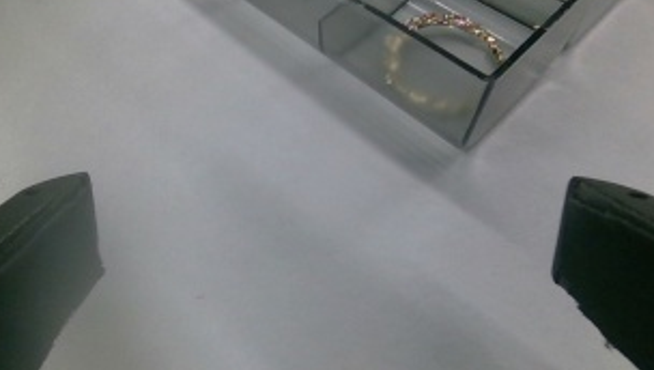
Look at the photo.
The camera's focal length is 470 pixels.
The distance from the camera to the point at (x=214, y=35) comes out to 19.0 centimetres.
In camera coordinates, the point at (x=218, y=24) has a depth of 19.2 centimetres.
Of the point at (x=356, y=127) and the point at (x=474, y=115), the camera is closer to the point at (x=474, y=115).
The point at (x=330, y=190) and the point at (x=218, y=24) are 9.2 centimetres apart.
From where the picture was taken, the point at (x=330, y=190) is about 15.6 centimetres away.
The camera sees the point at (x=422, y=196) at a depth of 15.4 centimetres.
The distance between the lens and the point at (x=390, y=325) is 13.6 centimetres.
